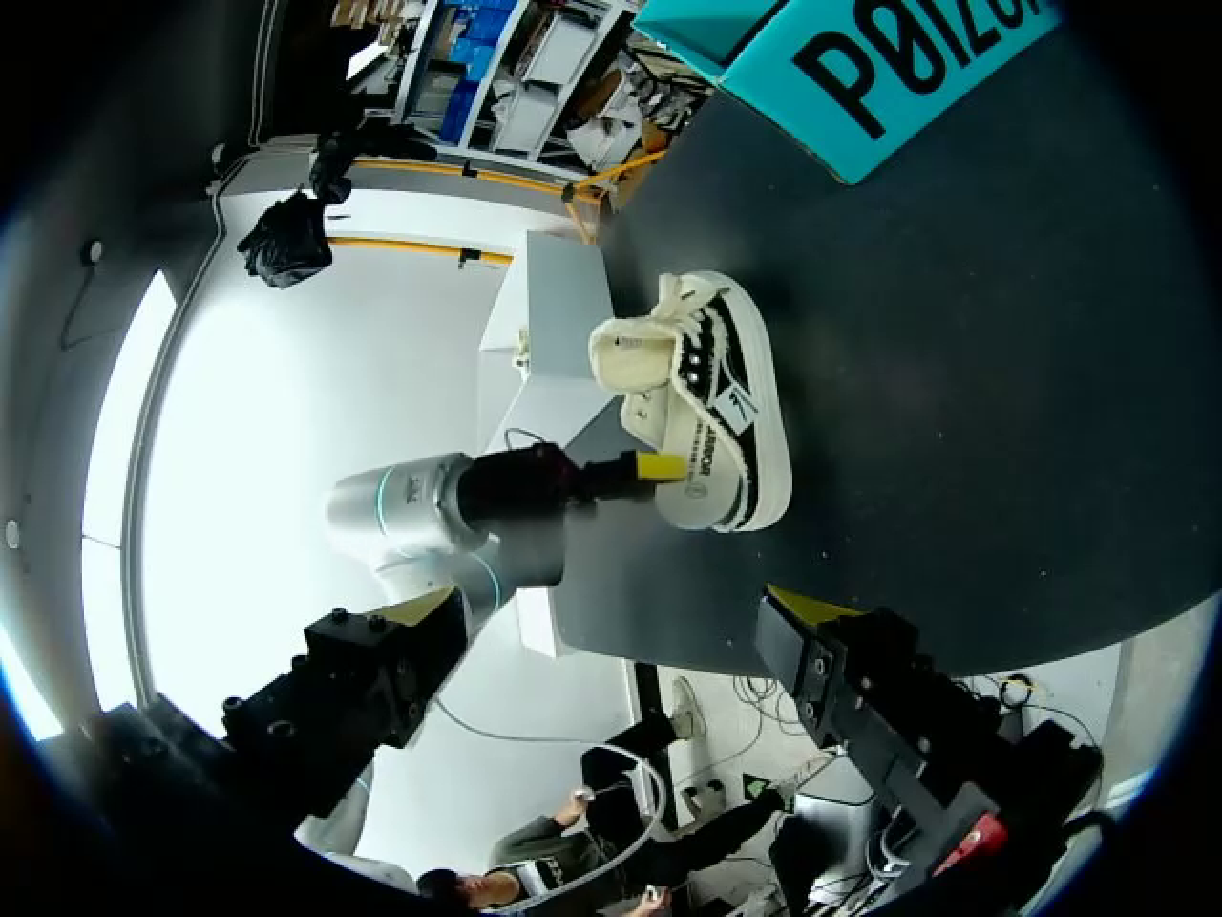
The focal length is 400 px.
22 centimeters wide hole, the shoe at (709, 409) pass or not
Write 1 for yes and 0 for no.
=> 1
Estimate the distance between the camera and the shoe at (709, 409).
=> 29.7 centimeters from the camera.
